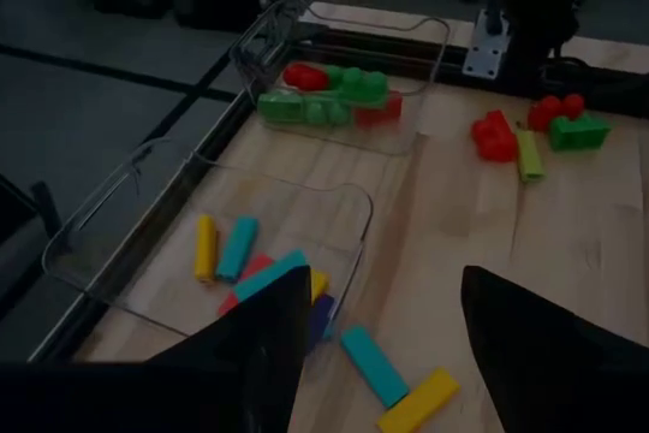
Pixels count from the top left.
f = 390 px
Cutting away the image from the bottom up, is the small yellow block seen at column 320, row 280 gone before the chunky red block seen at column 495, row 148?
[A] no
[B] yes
[B]
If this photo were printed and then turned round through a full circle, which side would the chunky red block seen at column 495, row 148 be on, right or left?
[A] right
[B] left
[A]
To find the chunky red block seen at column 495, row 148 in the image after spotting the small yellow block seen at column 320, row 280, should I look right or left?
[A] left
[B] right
[B]
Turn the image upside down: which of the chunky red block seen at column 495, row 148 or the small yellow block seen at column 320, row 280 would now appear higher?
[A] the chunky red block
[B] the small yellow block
[B]
